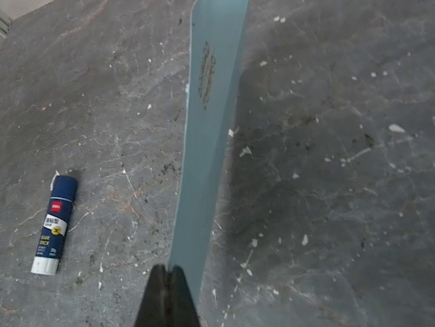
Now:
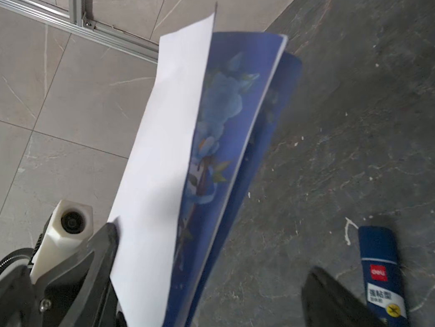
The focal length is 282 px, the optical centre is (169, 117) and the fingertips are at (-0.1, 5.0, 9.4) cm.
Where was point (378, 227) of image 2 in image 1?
[68, 176]
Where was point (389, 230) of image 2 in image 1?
[75, 179]
